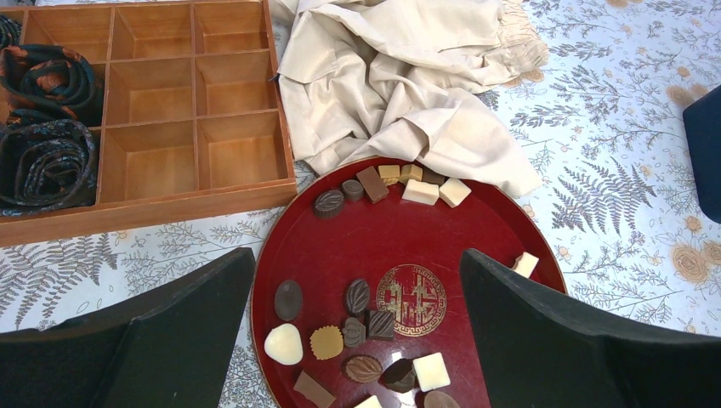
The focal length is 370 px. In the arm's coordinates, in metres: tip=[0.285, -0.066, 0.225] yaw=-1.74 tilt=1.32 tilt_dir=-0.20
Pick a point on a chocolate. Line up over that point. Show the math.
Chocolate: pixel (289, 293)
Spot straight below the gripper: (337, 326)
Error right in the image ~ -0.045 m
Error up in the image ~ 0.026 m
Image right, in the arm's axes = (cos(yaw), sin(yaw)) = (cos(-1.74), sin(-1.74)) = (-0.168, -0.986)
Image up, in the arm's axes = (-sin(yaw), cos(yaw)) = (0.986, -0.168)
Move = error right * image right + error up * image up = -0.045 * (-0.168, -0.986) + 0.026 * (0.986, -0.168) = (0.033, 0.040) m
Goal = tip + move = (0.285, -0.066) + (0.033, 0.040) = (0.318, -0.026) m
Distance to move = sqrt(0.033**2 + 0.040**2) = 0.052 m
Lined up before moving (within 0.02 m)? 0.052 >= 0.02, so no
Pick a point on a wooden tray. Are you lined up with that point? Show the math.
Wooden tray: pixel (196, 159)
Spot straight below the gripper: (337, 326)
Error right in the image ~ -0.142 m
Error up in the image ~ 0.147 m
Image right, in the arm's axes = (cos(yaw), sin(yaw)) = (cos(-1.74), sin(-1.74)) = (-0.168, -0.986)
Image up, in the arm's axes = (-sin(yaw), cos(yaw)) = (0.986, -0.168)
Move = error right * image right + error up * image up = -0.142 * (-0.168, -0.986) + 0.147 * (0.986, -0.168) = (0.169, 0.115) m
Goal = tip + move = (0.285, -0.066) + (0.169, 0.115) = (0.454, 0.049) m
Distance to move = sqrt(0.169**2 + 0.115**2) = 0.204 m
Lined up (within 0.02 m)? 0.204 >= 0.02, so no
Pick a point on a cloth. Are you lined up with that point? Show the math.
Cloth: pixel (51, 82)
Spot straight below the gripper: (337, 326)
Error right in the image ~ -0.273 m
Error up in the image ~ 0.201 m
Image right, in the arm's axes = (cos(yaw), sin(yaw)) = (cos(-1.74), sin(-1.74)) = (-0.168, -0.986)
Image up, in the arm's axes = (-sin(yaw), cos(yaw)) = (0.986, -0.168)
Move = error right * image right + error up * image up = -0.273 * (-0.168, -0.986) + 0.201 * (0.986, -0.168) = (0.244, 0.235) m
Goal = tip + move = (0.285, -0.066) + (0.244, 0.235) = (0.529, 0.169) m
Distance to move = sqrt(0.244**2 + 0.235**2) = 0.339 m
Lined up (within 0.02 m)? 0.339 >= 0.02, so no
